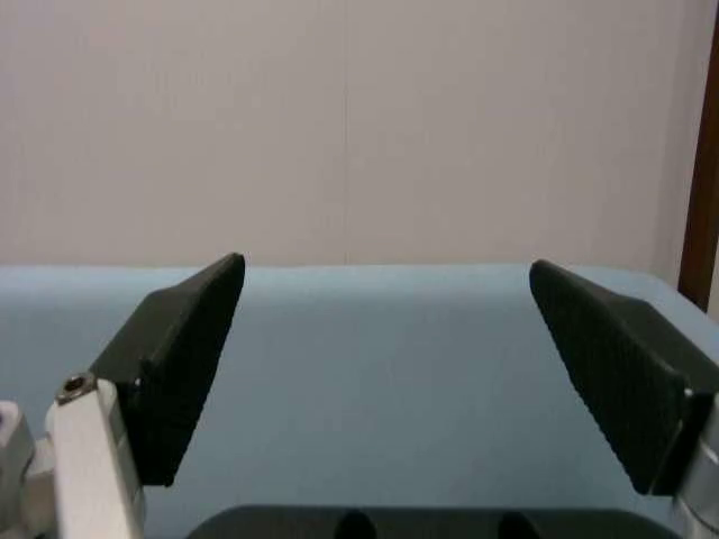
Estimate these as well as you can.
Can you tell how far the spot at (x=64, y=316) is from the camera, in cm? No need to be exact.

30 cm

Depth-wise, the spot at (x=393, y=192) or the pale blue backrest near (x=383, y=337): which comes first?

the pale blue backrest near (x=383, y=337)

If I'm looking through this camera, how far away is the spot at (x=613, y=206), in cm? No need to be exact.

81 cm

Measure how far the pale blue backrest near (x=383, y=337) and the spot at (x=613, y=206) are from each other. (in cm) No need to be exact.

75 cm

